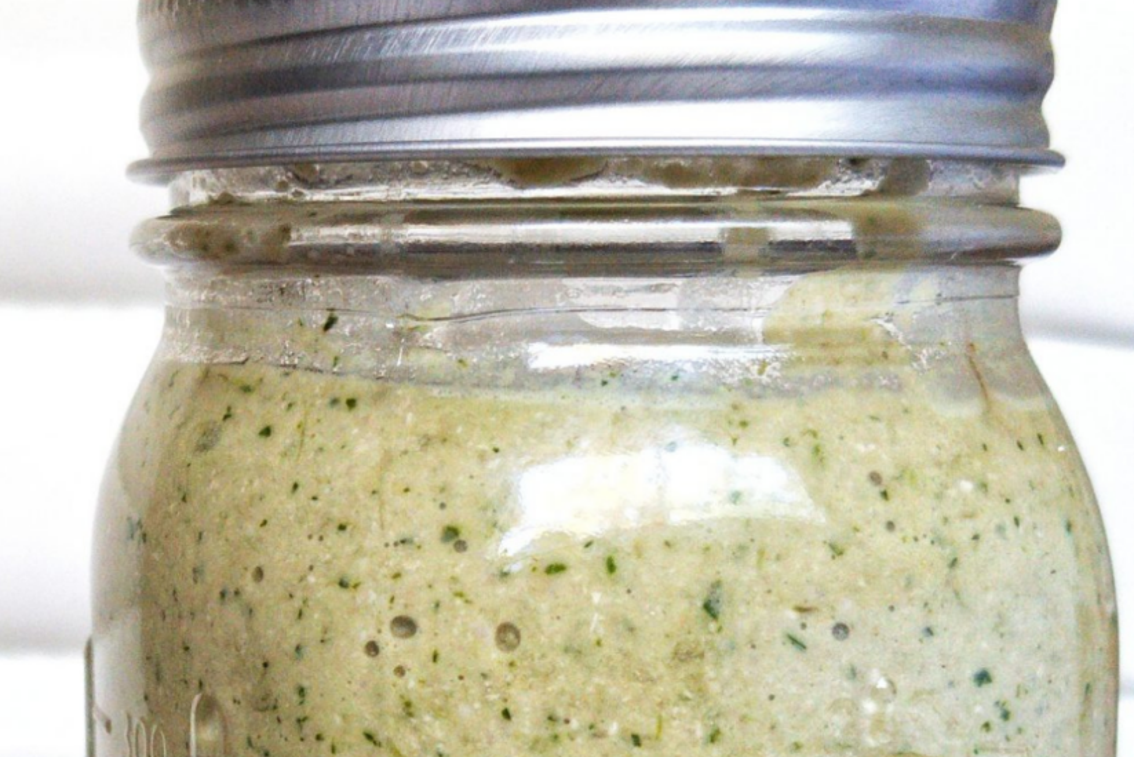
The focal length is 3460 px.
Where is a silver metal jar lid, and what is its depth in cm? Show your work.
Pixel: (602, 48)
Edge pixels: (145, 55), (1047, 43)
Apparent span = √((1047 - 145)² + (55 - 43)²) = 902 px
True span ≈ 6.5 cm
Depth = focal length · true span / apparent span = 3460 · 6.5 / 902 = 24.9 cm
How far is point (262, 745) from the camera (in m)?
0.26
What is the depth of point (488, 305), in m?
0.26
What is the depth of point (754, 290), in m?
0.26
